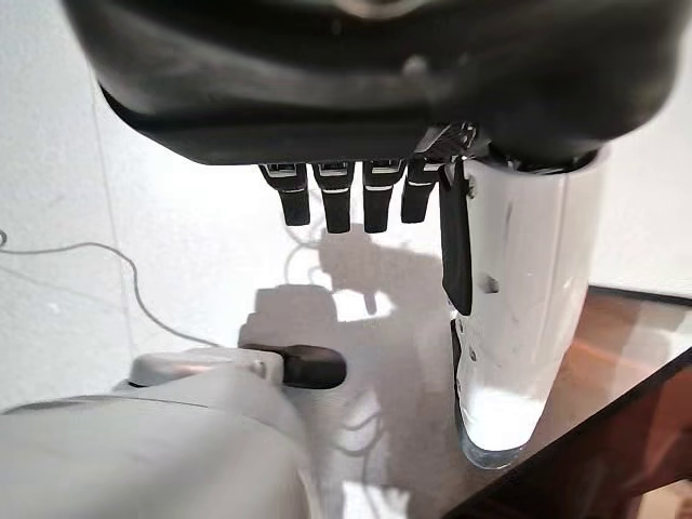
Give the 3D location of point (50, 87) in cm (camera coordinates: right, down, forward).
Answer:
(-55.0, -30.1, 63.0)

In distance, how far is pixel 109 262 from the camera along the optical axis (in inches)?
22.61

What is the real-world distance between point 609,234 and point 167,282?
2.507ft

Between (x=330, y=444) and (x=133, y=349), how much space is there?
0.345 meters

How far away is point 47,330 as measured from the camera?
56.1cm

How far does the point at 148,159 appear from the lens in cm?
59.5

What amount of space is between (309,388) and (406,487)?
0.211 m

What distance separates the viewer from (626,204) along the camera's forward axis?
638 mm

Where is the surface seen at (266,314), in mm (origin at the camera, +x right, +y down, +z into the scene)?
(-145, 98, 572)

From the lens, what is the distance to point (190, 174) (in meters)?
0.595

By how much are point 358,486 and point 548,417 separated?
1.057 feet

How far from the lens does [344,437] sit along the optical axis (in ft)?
1.808

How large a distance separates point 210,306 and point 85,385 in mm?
224

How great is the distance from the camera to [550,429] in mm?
564

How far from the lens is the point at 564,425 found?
0.563m

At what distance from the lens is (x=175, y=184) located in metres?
0.592

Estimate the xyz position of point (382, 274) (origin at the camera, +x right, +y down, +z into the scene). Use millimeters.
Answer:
(44, 34, 595)

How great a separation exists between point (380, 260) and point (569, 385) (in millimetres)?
372
